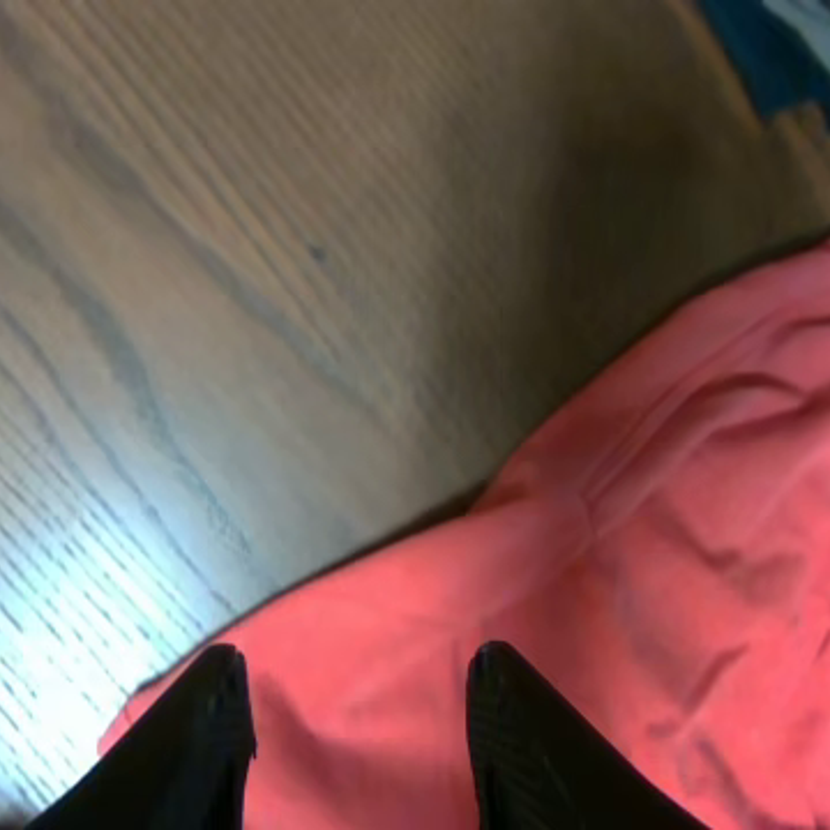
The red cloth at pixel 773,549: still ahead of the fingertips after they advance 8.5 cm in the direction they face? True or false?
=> True
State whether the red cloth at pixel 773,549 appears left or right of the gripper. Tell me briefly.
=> From what I can see, right.
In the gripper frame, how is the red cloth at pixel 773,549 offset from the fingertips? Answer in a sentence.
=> Shift 15.7 cm to the right, 9.8 cm down and 16.2 cm forward.
